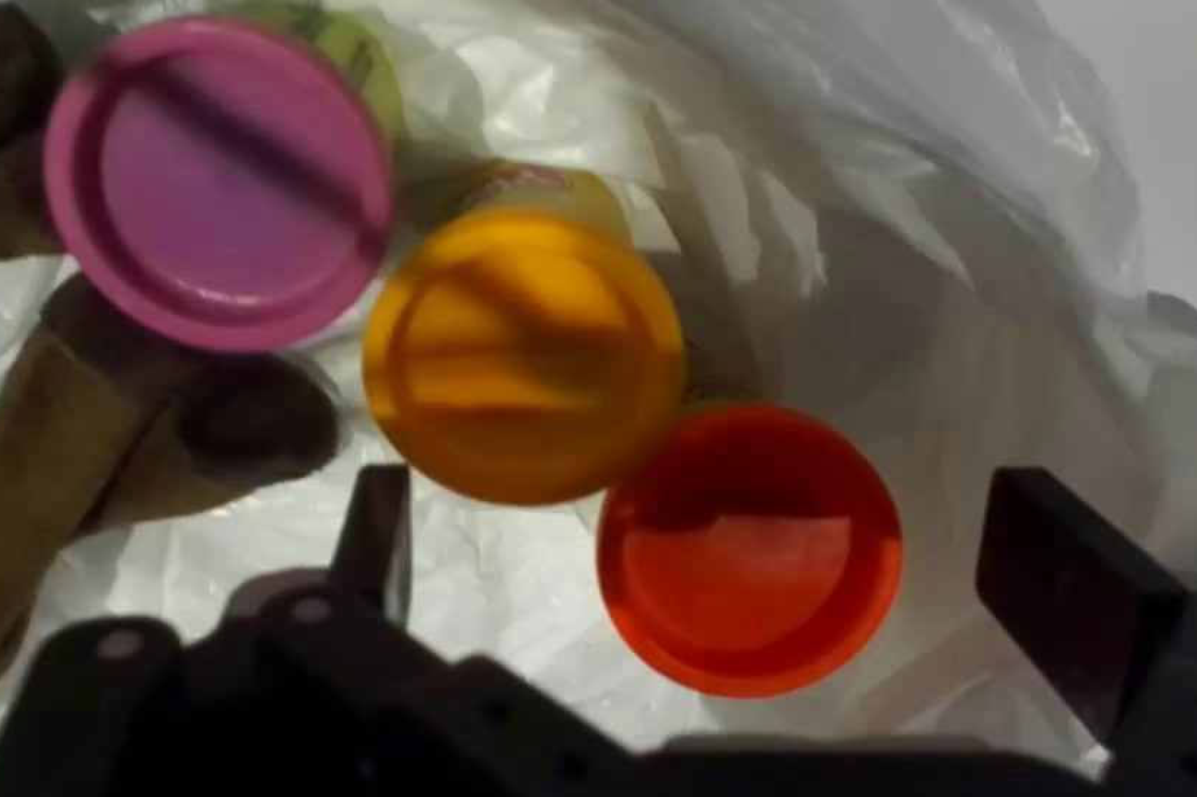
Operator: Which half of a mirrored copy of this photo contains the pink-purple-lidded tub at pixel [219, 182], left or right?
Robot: Right
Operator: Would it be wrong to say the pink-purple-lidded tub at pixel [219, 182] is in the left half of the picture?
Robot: No
